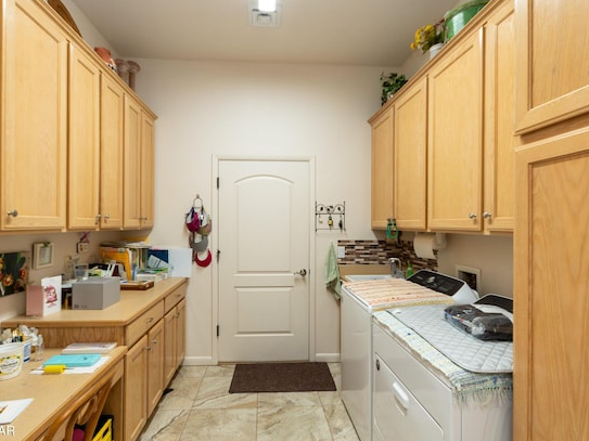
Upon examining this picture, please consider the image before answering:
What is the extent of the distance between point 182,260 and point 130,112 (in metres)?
1.34

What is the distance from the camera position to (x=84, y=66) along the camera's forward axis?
1.69m

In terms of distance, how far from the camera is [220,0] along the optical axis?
2096mm

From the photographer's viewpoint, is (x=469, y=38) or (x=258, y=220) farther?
(x=258, y=220)

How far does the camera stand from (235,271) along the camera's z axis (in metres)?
2.89

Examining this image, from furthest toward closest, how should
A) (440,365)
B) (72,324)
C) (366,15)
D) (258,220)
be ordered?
(258,220), (366,15), (72,324), (440,365)

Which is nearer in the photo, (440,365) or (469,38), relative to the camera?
(440,365)

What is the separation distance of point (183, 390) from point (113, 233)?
4.97 ft

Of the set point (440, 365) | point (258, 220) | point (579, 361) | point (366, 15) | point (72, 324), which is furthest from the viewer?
point (258, 220)

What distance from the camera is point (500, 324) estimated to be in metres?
1.23

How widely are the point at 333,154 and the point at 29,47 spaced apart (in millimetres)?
2303

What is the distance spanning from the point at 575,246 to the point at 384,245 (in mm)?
2309

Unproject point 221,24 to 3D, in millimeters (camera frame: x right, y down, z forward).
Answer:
(-574, -1544, 2340)

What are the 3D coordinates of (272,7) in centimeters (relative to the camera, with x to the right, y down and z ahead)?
(-15, -150, 210)

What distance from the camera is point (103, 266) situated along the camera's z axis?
7.32ft

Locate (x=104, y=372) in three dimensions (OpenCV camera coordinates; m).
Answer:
(-0.85, 0.68, 1.31)

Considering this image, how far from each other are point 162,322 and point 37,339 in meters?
0.82

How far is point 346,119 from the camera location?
118 inches

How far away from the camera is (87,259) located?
2.29m

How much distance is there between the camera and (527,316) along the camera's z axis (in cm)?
87

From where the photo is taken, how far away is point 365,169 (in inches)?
119

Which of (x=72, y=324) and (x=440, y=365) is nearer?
(x=440, y=365)

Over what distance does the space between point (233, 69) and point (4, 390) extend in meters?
2.80
